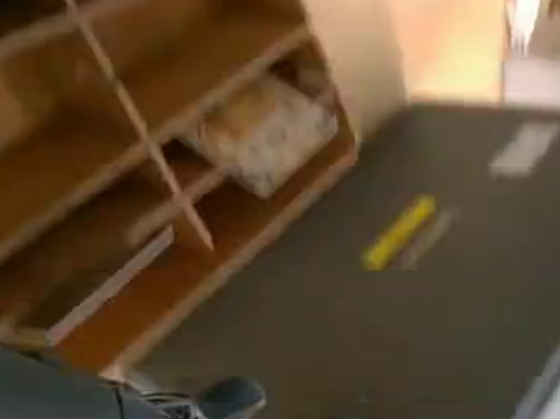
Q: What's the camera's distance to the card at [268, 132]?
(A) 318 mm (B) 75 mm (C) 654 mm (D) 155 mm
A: A
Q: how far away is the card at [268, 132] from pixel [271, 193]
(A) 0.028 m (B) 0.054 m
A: A
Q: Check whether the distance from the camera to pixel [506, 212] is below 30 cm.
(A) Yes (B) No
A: B
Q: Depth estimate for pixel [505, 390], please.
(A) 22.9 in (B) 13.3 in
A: B
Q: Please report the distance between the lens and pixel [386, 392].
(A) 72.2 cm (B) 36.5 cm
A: B
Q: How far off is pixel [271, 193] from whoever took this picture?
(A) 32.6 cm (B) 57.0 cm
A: A
